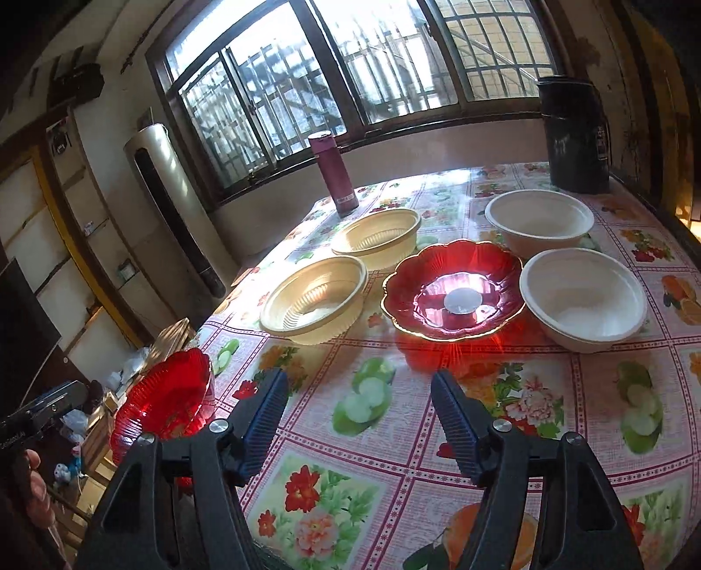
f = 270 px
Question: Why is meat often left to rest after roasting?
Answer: Resting allows the juices to redistribute, so that the meat stays moist when it is cut.

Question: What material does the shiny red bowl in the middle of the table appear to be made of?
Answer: Translucent plastic or glass.

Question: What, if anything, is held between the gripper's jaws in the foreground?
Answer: The gripper in the foreground does not appear to be holding anything.

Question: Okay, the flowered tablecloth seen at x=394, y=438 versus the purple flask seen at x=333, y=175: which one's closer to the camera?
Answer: flowered tablecloth

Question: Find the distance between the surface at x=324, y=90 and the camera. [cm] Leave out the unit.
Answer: 122.6

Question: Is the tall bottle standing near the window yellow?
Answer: No, it is purple.

